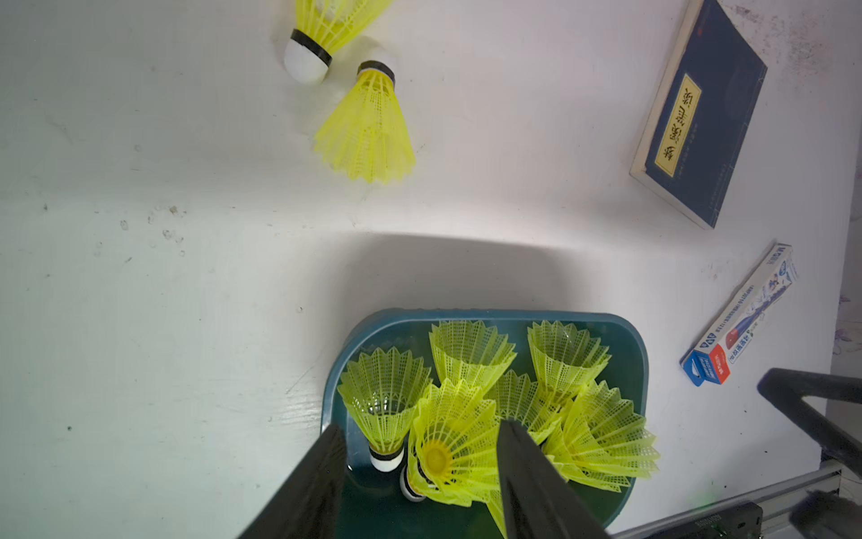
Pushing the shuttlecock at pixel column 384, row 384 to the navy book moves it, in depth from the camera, farther
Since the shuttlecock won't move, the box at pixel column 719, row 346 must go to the left in the image to meet it.
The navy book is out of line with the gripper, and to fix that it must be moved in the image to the left.
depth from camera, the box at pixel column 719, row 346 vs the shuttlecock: farther
